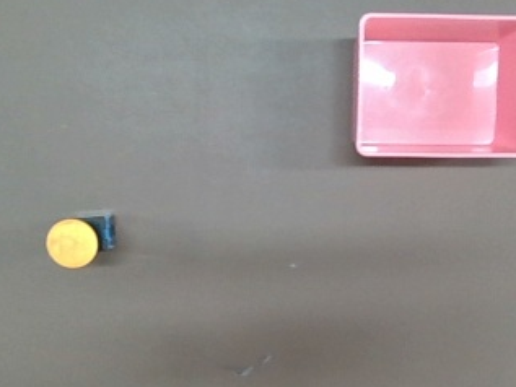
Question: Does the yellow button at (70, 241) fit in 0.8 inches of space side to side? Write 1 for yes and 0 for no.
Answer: 0

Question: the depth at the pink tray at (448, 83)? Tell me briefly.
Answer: 22.0 inches or so.

